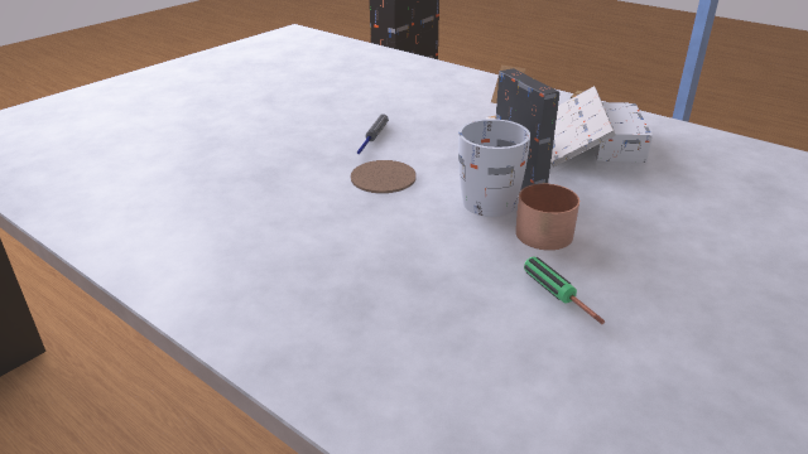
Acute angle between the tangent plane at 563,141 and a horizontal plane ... 34°
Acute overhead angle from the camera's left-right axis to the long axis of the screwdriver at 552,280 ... 61°
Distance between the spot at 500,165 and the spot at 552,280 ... 16.1 cm
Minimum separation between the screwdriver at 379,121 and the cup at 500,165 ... 18.0 cm
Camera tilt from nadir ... 57°
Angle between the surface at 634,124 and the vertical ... 90°
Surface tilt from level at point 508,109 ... 90°
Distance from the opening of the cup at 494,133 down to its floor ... 9.2 cm
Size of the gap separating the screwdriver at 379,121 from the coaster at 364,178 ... 2.4 cm
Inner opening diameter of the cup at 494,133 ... 7.9 cm
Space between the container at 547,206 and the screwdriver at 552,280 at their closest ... 3.9 cm
